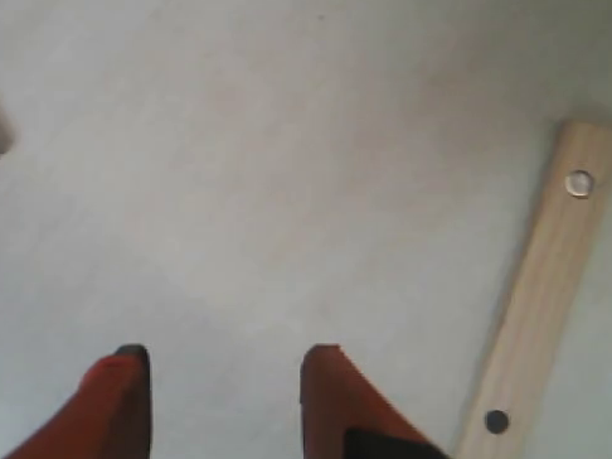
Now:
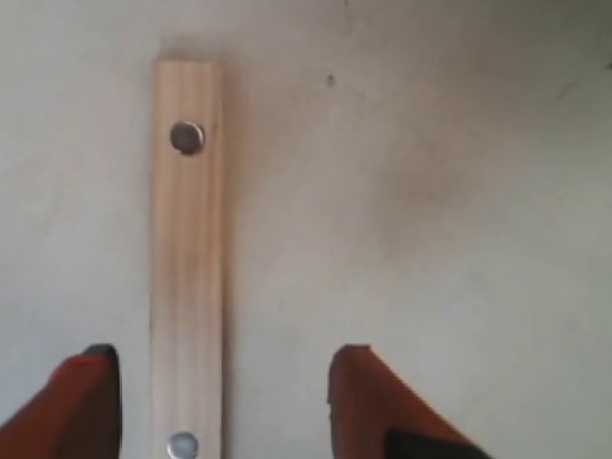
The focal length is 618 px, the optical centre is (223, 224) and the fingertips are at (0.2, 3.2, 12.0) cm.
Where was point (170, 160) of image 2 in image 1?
[560, 198]
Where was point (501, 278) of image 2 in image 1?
out of view
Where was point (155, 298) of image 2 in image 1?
[511, 302]
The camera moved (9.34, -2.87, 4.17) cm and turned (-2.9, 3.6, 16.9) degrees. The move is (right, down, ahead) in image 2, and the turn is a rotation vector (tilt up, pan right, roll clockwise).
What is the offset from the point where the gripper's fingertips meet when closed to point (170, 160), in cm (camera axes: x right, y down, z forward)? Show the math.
Match in image 1: (560, 198)
Lens distortion: small
With the camera's turn undone = (560, 198) rotated by (2.9, -3.6, -16.9) degrees = (488, 79)
Disparity in x = 488 - 170 = 318 px
Pixels from centre = 488 - 223 = 265 px
Depth = (focal length * move right - pixels from centre * move ahead) / disparity = (618 * 9.34 - 265 * 4.17) / 318 = (5772.12 - 1105.05) / 318 = 4667.07 / 318 = 14.7 cm
Right of the camera = (x - centre x) * depth / focal length = (170 - 223) * 14.7 / 618 = -1.3 cm
Down from the camera = (y - centre y) * depth / focal length = (160 - 224) * 14.7 / 618 = -1.5 cm
From the fingertips = (right, down, depth) - fingertips = (-1.3, -1.5, 14.7) - (0.2, 3.2, 12.0) = (-1.5, -4.7, 2.7) cm
Is that point where the fingertips would close? no
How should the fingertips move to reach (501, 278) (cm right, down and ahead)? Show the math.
Match in image 1: out of view, so can't triangulate
Depth by eye: about 15.9 cm
Right of the camera = (x - centre x) * depth / focal length = (501 - 223) * 15.9 / 618 = 7.2 cm
Down from the camera = (y - centre y) * depth / focal length = (278 - 224) * 15.9 / 618 = 1.4 cm
From the fingertips = (right, down, depth) - fingertips = (7.2, 1.4, 15.9) - (0.2, 3.2, 12.0) = (7.0, -1.8, 3.9) cm
Is that point where the fingertips would close? no
